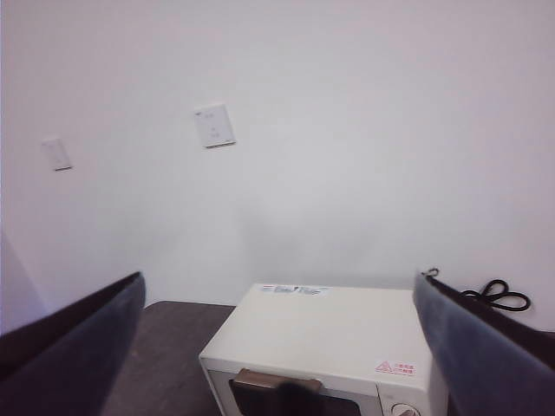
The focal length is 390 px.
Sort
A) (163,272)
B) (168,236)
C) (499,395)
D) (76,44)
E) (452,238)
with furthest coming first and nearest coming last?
(163,272)
(168,236)
(76,44)
(452,238)
(499,395)

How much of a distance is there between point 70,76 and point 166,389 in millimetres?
800

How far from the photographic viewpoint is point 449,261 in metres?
0.796

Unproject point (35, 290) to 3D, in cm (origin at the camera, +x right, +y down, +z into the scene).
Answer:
(-94.6, 32.1, 149.4)

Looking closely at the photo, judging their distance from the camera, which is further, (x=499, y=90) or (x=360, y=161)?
(x=360, y=161)

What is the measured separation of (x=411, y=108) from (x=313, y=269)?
0.440 m

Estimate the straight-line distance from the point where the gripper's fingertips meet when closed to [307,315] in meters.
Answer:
0.568

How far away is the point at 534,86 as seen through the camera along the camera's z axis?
2.032 ft

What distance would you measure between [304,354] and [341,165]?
1.279 ft

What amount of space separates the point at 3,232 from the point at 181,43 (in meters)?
1.074

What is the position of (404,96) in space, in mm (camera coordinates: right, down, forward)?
(216, -199, 707)

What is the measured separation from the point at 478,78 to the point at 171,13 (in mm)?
618

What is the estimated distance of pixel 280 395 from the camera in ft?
1.911

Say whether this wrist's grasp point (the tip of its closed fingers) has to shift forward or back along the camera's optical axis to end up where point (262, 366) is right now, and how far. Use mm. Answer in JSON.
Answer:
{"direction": "forward", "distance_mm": 463}

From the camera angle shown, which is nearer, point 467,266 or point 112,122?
point 467,266

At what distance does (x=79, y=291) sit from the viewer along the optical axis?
1387 millimetres

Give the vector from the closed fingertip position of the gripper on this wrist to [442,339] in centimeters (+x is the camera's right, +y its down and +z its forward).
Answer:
(4.4, 0.8, -1.1)

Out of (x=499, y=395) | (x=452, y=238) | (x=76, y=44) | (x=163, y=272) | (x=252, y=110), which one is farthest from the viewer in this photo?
(x=163, y=272)

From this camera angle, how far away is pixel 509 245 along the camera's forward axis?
0.734 m

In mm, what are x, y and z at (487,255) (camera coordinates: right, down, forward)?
(393, 94, 759)

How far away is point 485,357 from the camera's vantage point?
0.095m

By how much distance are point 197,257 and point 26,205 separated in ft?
2.137

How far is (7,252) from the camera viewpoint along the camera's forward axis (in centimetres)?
140.4

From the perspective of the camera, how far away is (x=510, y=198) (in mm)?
700

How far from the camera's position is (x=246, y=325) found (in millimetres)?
682

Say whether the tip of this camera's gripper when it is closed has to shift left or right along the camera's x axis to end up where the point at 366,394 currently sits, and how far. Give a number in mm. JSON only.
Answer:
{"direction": "right", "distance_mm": 109}
